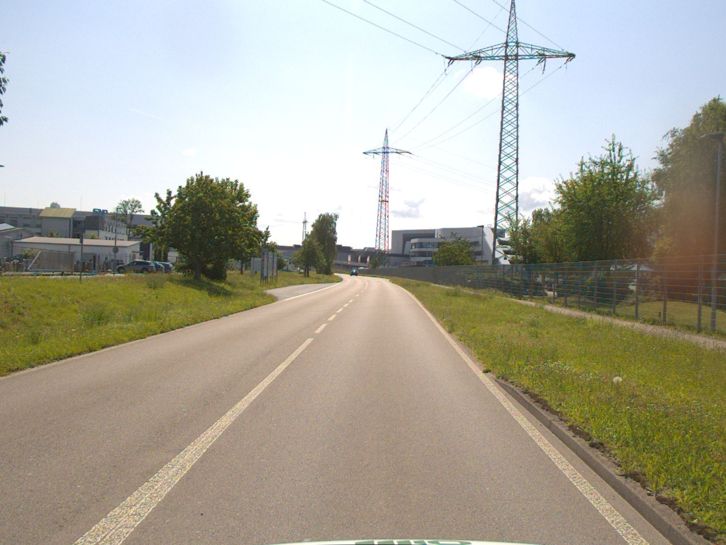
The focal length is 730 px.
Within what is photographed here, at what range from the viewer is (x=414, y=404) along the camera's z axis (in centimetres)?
856

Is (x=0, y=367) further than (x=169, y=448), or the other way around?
(x=0, y=367)

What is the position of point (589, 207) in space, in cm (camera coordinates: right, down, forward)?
(1142, -312, 3674)

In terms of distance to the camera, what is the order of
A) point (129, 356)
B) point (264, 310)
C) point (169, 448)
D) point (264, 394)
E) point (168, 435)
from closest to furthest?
point (169, 448) < point (168, 435) < point (264, 394) < point (129, 356) < point (264, 310)

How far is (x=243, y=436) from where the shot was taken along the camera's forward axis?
6.81 meters

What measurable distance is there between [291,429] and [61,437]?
2.09m

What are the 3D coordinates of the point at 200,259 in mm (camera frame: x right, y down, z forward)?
(-8580, -670, 38722)

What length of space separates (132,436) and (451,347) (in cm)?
929

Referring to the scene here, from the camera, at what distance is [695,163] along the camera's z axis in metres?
28.9

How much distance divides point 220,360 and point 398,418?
18.4ft

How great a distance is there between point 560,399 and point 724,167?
78.9ft

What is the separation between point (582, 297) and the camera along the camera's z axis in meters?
31.9

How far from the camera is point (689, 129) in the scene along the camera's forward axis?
29416mm

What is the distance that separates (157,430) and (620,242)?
104ft

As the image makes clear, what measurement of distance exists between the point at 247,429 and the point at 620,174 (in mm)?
34366

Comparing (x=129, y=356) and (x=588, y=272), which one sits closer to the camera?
(x=129, y=356)

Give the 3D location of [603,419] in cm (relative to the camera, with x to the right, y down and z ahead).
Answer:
(225, 131, 681)

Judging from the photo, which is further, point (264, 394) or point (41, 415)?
point (264, 394)

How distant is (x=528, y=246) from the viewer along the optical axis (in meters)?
47.6

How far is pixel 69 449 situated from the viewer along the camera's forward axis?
631cm

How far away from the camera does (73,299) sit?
71.4 feet

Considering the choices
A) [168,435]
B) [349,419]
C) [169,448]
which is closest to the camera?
[169,448]

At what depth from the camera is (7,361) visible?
35.1 feet
